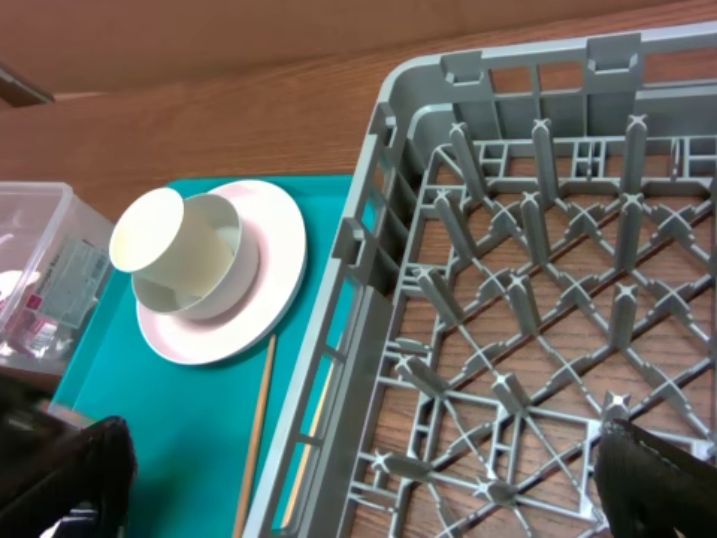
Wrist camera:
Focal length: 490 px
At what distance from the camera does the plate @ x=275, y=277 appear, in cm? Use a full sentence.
The distance from the camera to the plate @ x=275, y=277 is 42.1 centimeters.
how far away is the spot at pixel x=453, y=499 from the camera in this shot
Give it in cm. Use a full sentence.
The camera is separated from the spot at pixel x=453, y=499 by 30.0 centimeters.
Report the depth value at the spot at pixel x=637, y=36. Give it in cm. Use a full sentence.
The estimated depth of the spot at pixel x=637, y=36 from the camera is 28.4 centimeters.
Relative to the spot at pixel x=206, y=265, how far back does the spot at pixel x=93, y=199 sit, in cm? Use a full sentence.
Measured from the camera, the spot at pixel x=93, y=199 sits behind the spot at pixel x=206, y=265 by 21.0 centimeters.
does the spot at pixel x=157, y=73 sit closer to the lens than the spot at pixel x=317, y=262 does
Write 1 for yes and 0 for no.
0
